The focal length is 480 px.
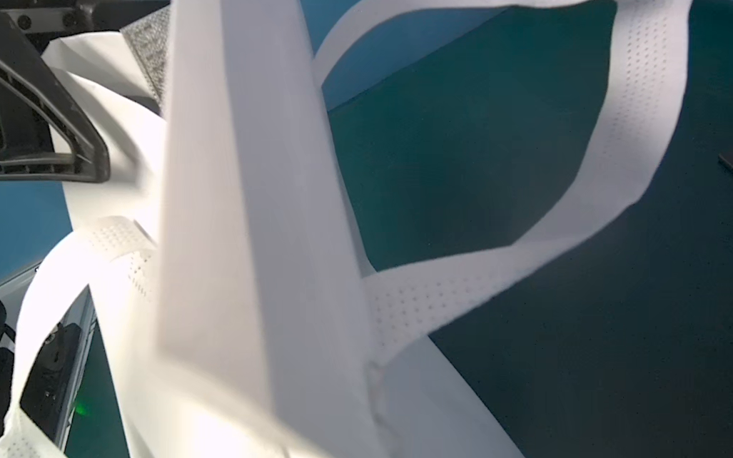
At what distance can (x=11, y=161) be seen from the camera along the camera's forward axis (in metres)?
0.177

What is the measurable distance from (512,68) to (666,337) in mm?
356

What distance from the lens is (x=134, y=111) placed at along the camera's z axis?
16.1 cm

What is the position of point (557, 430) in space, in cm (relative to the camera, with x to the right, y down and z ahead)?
(10.6, 10.7, 27.8)

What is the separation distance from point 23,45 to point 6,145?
37 mm

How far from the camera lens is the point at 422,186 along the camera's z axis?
1.583 feet

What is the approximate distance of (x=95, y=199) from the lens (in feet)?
0.595

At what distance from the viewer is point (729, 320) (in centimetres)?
29.3

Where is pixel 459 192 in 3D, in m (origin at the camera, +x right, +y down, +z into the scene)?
(0.081, -0.029, 0.455)

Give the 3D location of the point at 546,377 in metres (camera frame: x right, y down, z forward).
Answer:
(0.108, 0.085, 0.303)

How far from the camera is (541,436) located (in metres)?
0.278

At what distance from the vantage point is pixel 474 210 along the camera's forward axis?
0.433m

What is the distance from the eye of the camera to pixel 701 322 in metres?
0.297

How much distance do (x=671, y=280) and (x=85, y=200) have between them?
334 millimetres

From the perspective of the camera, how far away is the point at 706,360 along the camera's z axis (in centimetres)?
28.1
